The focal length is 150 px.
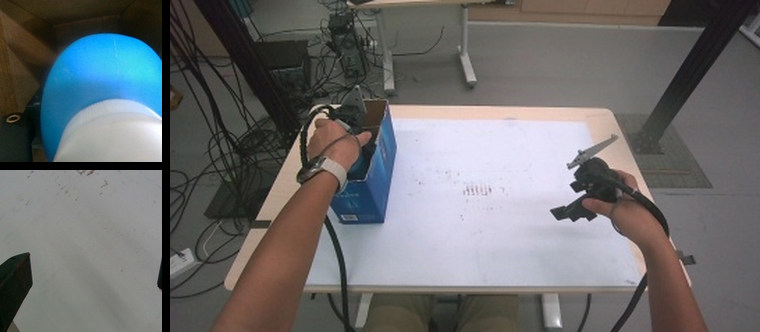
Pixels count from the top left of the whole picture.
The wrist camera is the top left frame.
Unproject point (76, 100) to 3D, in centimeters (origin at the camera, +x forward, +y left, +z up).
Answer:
(7.5, 0.3, -1.0)

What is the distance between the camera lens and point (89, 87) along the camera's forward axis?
74 millimetres

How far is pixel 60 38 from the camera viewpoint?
0.674 ft

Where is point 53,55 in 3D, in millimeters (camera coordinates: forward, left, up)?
(191, 36, 34)

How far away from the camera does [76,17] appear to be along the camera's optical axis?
18.4cm

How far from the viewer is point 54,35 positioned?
7.85 inches

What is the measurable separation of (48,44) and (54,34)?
28mm

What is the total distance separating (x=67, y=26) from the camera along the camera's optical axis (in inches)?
7.95

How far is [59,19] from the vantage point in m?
0.177

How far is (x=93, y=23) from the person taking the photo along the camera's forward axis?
199mm

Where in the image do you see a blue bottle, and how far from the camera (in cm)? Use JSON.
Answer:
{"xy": [106, 88], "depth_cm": 7.3}
